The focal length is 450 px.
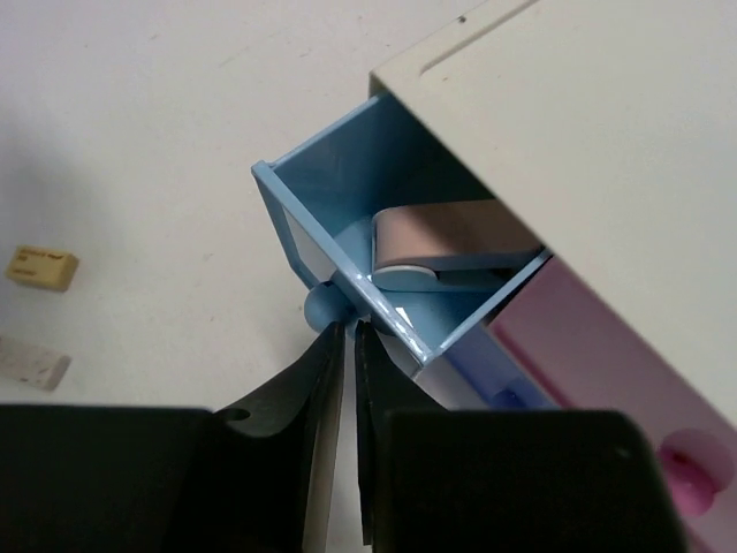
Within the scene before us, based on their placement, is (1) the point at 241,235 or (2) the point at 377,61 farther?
(2) the point at 377,61

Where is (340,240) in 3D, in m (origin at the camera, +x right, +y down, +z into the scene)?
(-0.012, -0.018, 0.191)

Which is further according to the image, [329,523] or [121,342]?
[121,342]

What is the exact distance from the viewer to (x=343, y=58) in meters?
0.349

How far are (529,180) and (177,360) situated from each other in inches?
8.80

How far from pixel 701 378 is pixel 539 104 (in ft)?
0.288

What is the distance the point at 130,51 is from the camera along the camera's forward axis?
1.148 feet

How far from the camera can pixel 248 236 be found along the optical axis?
29.5 centimetres

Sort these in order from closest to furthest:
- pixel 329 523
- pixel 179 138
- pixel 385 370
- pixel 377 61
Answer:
pixel 385 370
pixel 329 523
pixel 179 138
pixel 377 61

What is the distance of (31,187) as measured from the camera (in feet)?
1.003

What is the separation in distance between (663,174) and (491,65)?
0.061 meters

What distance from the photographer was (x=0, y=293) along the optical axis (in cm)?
27.9

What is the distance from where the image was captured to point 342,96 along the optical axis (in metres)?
0.336

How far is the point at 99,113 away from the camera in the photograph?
0.329m

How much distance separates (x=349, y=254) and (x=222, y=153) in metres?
0.178

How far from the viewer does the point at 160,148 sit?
0.318 m

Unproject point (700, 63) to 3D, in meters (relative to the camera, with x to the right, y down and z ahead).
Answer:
(0.107, -0.071, 0.144)

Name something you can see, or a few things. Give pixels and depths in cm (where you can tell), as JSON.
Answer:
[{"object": "round knob", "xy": [320, 309], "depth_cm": 15.2}, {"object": "pink eraser", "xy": [449, 234], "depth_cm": 16.3}, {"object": "periwinkle drawer", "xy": [498, 389], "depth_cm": 23.6}, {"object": "pink drawer", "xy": [610, 369]}]
